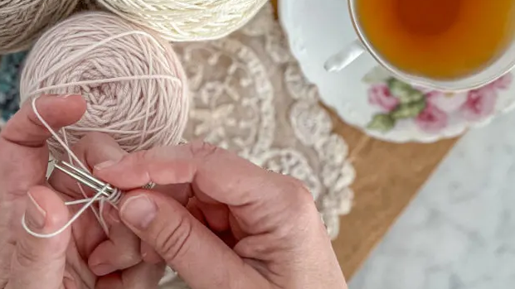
Operator: How much distance separates the camera from the spot at pixel (465, 237)?
A: 93.4cm B: 60.0cm
Robot: B
Operator: Can you tell me which is farther away, the lace doily or the pink yarn ball at (112, 79)?
A: the pink yarn ball B: the lace doily
Robot: B
Operator: Which is more close to camera, the spot at pixel (94, 54) or the spot at pixel (243, 116)?
A: the spot at pixel (243, 116) B: the spot at pixel (94, 54)
Robot: B
Operator: I'm checking: the spot at pixel (463, 65) further than 40cm from the camera?
A: Yes B: No
Robot: A
Operator: From the lace doily at (255, 130), how far is the pink yarn ball at (112, 79)?
A: 11.3cm B: 5.6cm
Robot: A
Operator: Compute the norm of the vector from the spot at pixel (463, 65) to the spot at pixel (94, 54).
A: 34.2cm B: 10.1cm C: 18.6cm D: 63.0cm
Robot: C
